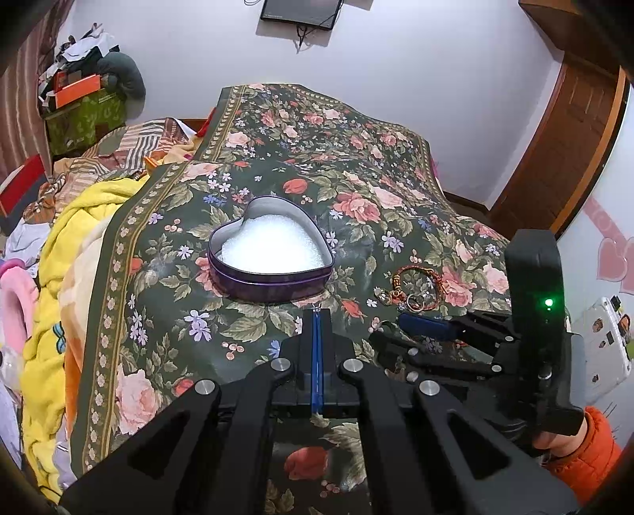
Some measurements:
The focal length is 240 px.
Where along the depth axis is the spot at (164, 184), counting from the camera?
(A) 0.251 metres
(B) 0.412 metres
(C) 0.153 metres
(A) 0.251 metres
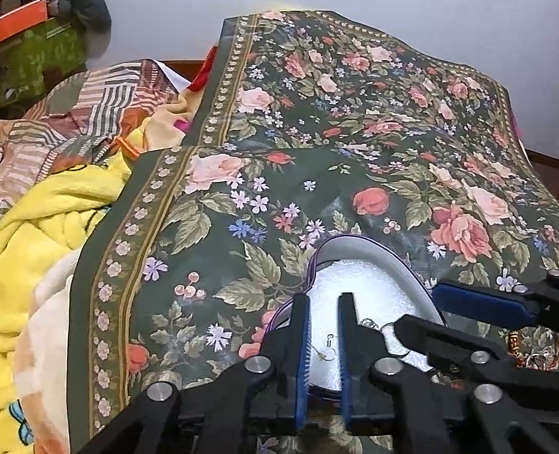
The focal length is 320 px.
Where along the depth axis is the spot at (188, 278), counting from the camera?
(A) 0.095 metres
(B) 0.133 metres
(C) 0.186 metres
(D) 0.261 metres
(C) 0.186 metres
